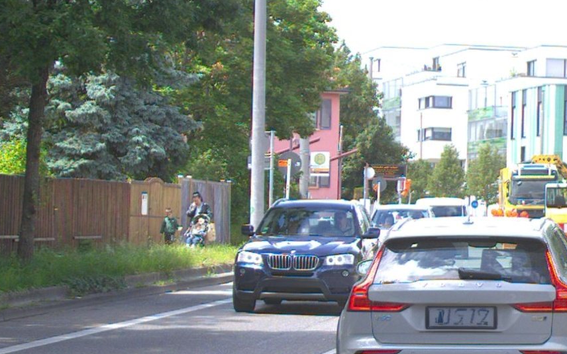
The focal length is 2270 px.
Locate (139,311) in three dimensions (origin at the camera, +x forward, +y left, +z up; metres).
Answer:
(32.35, 2.04, -1.90)

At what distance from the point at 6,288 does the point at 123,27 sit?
22.6 ft

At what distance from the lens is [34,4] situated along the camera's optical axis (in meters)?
36.5

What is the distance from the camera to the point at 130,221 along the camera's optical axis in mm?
52016

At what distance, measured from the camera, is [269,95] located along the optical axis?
65471mm

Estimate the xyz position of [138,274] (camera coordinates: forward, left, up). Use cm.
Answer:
(3781, 241, -162)

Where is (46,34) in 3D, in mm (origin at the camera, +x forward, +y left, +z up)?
(34481, 3572, 2131)

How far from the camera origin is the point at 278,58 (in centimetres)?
5447

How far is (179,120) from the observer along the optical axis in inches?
2412

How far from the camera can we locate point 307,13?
66966mm

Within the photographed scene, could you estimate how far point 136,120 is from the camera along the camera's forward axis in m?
60.0

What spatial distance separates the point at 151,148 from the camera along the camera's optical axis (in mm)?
59586

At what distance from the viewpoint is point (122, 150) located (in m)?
59.6
